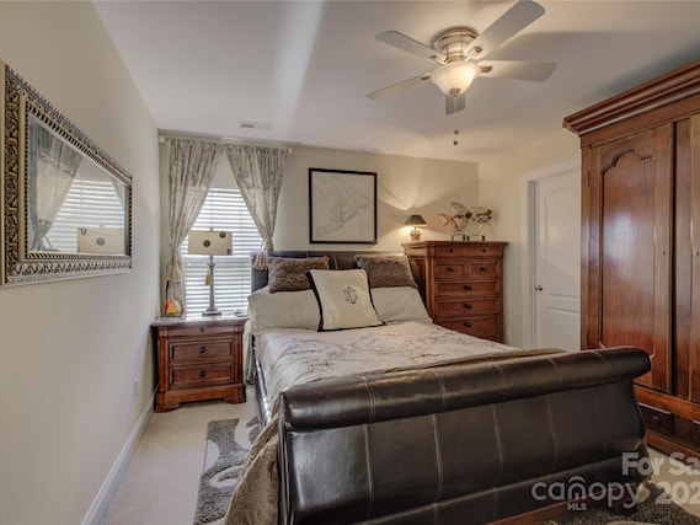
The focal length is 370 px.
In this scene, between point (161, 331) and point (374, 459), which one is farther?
point (161, 331)

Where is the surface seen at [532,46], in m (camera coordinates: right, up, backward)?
(1.07, 1.27, -2.18)

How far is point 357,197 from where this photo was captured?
4245 millimetres

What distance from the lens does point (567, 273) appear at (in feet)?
11.9

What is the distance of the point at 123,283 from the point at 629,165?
11.0 feet

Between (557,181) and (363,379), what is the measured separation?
3377 millimetres

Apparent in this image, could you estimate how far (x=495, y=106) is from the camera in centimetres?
303

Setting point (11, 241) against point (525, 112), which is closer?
point (11, 241)

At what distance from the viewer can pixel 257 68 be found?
242 cm

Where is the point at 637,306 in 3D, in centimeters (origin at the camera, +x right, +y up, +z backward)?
(189, -29, -243)

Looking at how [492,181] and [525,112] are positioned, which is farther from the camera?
[492,181]

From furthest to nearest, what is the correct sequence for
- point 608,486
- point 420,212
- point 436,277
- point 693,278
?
point 420,212 → point 436,277 → point 693,278 → point 608,486

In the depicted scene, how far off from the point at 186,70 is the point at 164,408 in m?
2.58

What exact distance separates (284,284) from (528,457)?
7.48 feet

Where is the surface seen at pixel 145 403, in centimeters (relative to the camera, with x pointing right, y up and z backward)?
(-154, -107, -286)

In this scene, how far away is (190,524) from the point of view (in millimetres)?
1756

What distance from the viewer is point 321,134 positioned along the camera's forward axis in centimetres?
369

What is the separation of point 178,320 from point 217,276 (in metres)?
0.72

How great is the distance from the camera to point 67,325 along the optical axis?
149 cm

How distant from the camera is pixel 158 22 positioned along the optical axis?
1965mm

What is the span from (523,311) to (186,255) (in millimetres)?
3602

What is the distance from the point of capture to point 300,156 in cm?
406

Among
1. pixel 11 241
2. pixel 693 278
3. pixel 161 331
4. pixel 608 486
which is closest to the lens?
pixel 11 241
